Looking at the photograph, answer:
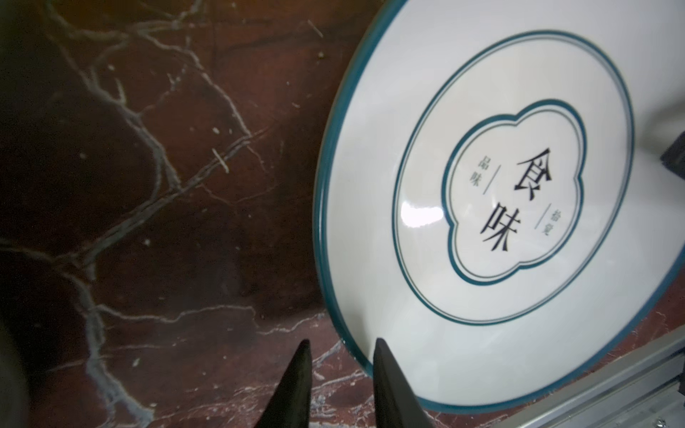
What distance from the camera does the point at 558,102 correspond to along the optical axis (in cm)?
10.8

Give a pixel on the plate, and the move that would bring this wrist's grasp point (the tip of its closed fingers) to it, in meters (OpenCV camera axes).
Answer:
[482,186], offset (0.066, -0.063, 0.018)

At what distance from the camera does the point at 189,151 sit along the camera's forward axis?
0.089 meters

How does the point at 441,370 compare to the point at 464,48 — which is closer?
the point at 464,48

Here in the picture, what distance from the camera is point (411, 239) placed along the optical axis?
110mm

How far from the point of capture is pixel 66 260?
0.293 ft

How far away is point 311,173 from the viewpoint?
0.328ft

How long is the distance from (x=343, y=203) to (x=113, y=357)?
0.380ft

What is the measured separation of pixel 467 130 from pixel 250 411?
165mm

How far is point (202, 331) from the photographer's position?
10.8cm

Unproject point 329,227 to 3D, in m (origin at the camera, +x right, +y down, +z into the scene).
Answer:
(-0.005, 0.005, 0.088)

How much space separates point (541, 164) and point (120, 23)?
0.571ft

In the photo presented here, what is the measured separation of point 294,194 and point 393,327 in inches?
2.84

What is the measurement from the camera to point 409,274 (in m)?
0.114

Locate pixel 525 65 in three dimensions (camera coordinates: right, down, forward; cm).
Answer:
(7.6, -5.8, 10.0)

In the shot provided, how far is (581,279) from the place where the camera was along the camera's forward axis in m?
0.137

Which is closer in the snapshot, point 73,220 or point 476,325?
point 73,220

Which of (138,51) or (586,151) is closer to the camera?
(138,51)
